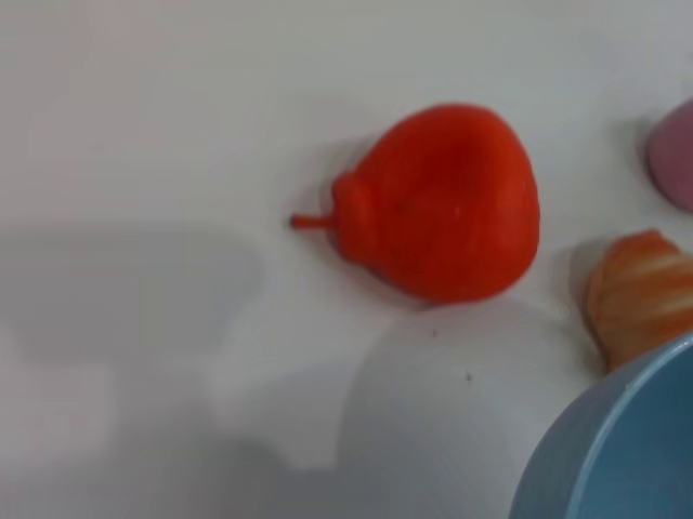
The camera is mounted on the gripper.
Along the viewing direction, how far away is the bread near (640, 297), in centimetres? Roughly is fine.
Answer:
30 cm.
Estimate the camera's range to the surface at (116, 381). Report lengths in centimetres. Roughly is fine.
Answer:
24 cm.
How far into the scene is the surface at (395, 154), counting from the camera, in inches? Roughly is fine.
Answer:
11 in.
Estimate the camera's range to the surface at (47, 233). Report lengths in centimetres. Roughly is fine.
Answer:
25 cm.
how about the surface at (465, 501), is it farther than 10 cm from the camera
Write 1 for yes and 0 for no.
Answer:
1
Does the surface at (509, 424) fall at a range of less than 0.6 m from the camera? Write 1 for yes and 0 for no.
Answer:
1
